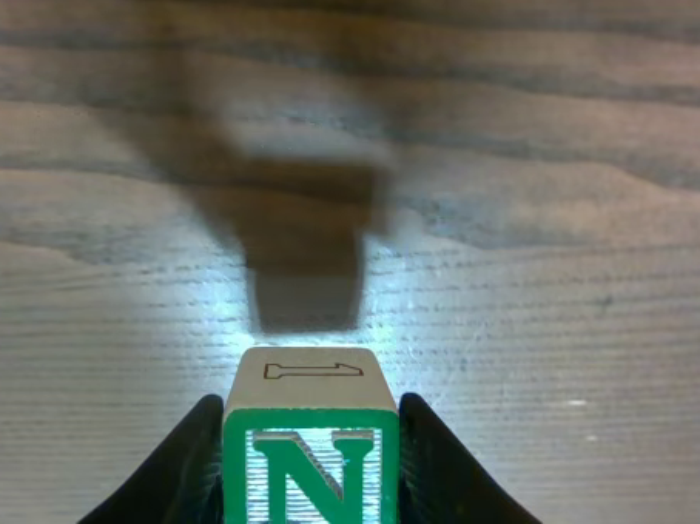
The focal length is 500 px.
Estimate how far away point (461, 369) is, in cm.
13.4
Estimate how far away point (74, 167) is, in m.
0.10
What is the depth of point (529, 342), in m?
0.13
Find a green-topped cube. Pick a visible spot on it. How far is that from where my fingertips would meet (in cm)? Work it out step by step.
Where the fingertips would meet: pixel (296, 424), depth ~ 9.5 cm
Green-topped cube: pixel (313, 424), depth ~ 7.8 cm
Ahead = object depth - fingertip depth = 7.8 - 9.5 = -1.7 cm
Right of the fingertips ~ 0.3 cm
Down from the fingertips ~ -0.6 cm
Total distance = sqrt(ahead**2 + right**2 + down**2) = sqrt((-1.7)**2 + 0.3**2 + (-0.6)**2) = 1.8 cm
